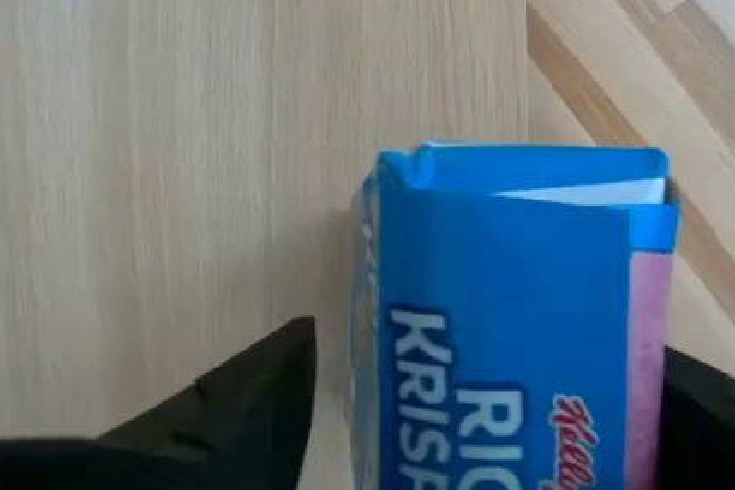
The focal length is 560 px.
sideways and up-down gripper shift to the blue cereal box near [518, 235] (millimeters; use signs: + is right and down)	[2, -35]
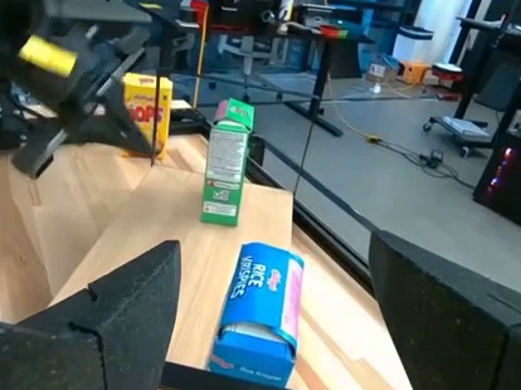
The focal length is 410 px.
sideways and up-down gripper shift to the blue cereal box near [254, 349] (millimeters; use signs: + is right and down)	[-4, 74]
